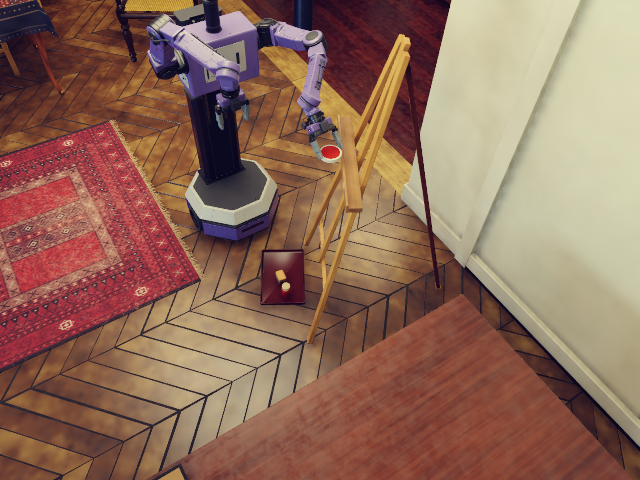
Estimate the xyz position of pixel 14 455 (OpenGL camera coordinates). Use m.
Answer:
(-1.340, -0.945, -2.350)

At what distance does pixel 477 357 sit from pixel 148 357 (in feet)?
5.270

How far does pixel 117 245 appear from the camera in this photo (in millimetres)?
3064

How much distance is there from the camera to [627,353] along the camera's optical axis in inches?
91.34

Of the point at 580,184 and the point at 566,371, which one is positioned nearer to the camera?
the point at 580,184

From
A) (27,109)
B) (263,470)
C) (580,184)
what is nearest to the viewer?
(263,470)

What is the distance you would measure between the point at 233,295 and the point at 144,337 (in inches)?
19.59

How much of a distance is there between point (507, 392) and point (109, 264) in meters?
2.181

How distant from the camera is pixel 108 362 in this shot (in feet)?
8.633

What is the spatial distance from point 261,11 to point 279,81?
1020 millimetres

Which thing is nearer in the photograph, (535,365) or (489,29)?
(489,29)

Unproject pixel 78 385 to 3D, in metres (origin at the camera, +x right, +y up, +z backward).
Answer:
(-1.151, -0.694, -2.555)

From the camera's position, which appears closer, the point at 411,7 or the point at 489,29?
the point at 489,29

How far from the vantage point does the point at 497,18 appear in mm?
2180

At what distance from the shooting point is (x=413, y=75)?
4182 mm

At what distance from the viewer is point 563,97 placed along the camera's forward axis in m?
2.066

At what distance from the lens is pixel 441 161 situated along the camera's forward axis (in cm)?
288.7

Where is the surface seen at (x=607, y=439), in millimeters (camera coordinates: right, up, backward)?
(1334, -925, -2485)

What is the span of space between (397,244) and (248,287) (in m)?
0.905

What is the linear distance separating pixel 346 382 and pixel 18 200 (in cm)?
249.0

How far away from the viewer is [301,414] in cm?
175.8

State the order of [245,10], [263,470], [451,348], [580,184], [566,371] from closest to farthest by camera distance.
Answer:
[263,470] < [451,348] < [580,184] < [566,371] < [245,10]

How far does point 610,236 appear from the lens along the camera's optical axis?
2144 mm
